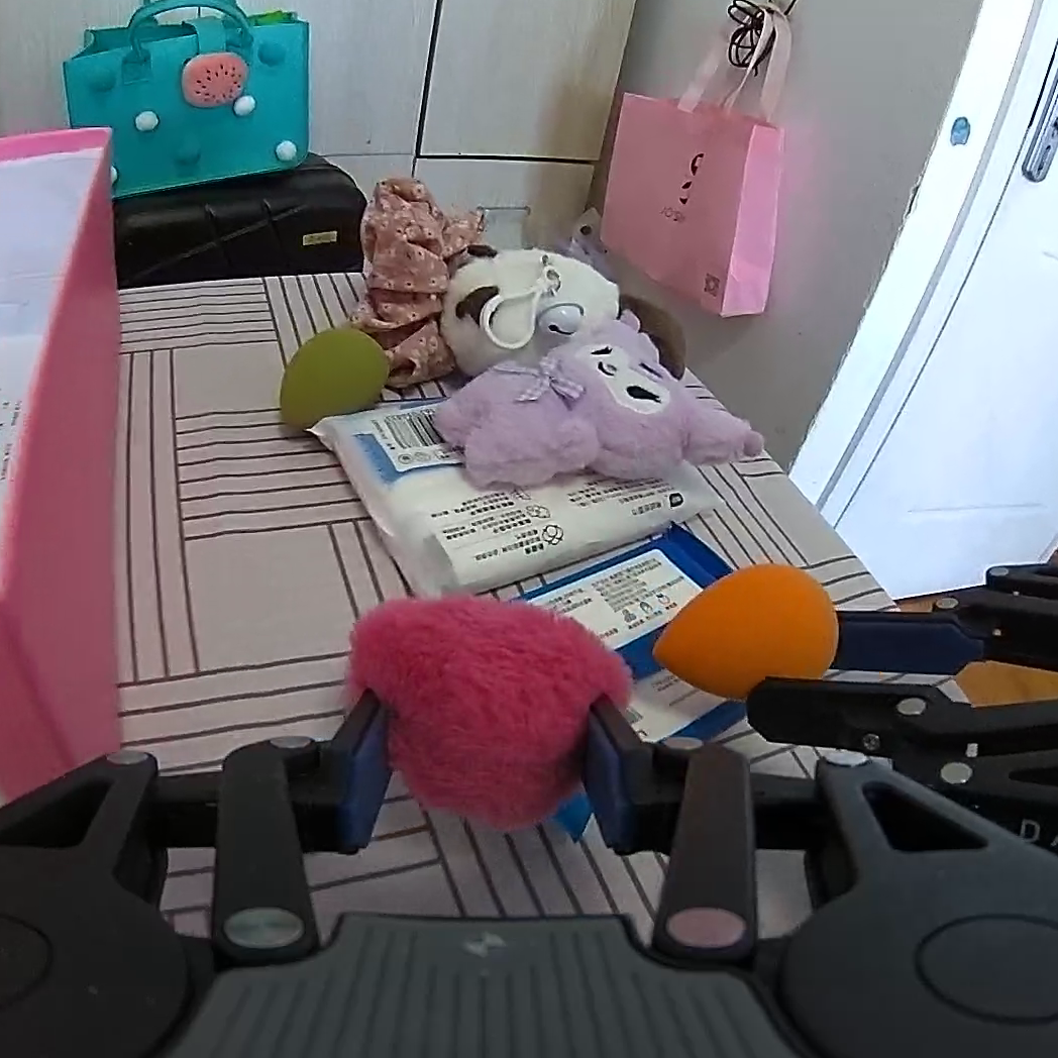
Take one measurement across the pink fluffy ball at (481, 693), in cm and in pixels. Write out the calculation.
Actual size ≈ 4.6 cm
Edges: (445, 808), (511, 602)
Size in pixels = √((511 - 445)² + (808 - 602)²) = 216 px
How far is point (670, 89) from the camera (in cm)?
101.2
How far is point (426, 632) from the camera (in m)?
0.15
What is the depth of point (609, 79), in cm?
110.6
